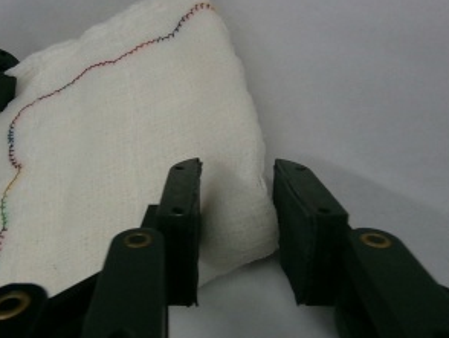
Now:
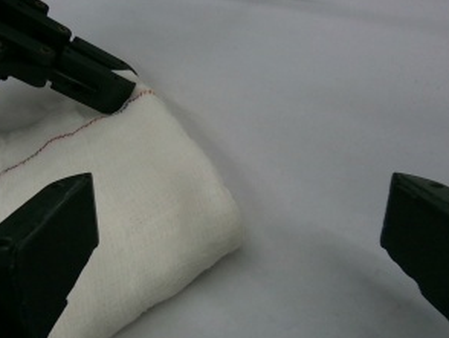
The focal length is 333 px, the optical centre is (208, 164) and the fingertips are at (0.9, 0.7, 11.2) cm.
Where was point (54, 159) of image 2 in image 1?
[91, 93]
